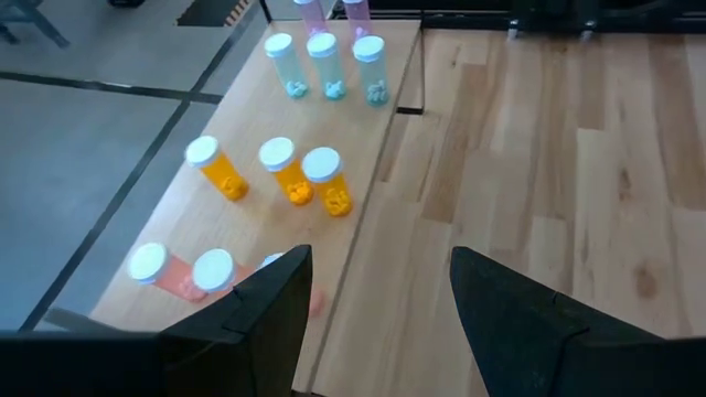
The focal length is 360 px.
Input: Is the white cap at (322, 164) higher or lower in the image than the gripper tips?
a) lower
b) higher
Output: b)
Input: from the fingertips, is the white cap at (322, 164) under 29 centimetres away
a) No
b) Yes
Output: b)
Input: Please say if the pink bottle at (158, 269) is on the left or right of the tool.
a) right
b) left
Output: b)
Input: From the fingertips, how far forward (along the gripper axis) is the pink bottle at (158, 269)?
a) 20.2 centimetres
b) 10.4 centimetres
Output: b)
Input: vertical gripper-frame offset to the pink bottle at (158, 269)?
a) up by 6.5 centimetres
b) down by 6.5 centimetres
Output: b)
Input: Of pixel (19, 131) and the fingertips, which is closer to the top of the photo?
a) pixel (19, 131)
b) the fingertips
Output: a)
